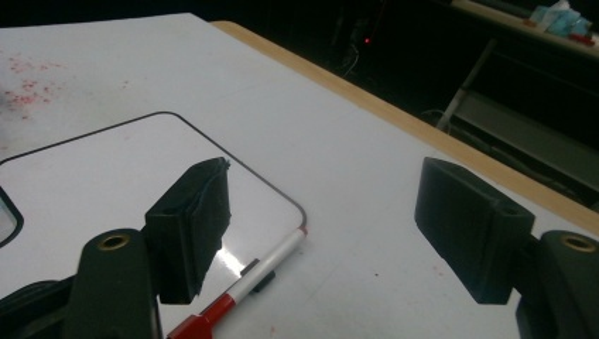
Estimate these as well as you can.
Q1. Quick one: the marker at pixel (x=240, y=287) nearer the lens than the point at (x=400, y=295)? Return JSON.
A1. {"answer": true}

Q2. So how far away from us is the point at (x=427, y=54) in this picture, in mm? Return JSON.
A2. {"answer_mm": 1608}

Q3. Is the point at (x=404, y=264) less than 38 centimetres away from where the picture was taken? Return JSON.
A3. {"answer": true}

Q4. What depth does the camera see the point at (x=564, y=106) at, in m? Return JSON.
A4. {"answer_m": 1.274}

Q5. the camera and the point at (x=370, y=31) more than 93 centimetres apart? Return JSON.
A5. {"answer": true}

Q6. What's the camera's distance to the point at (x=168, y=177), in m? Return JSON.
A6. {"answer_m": 0.261}

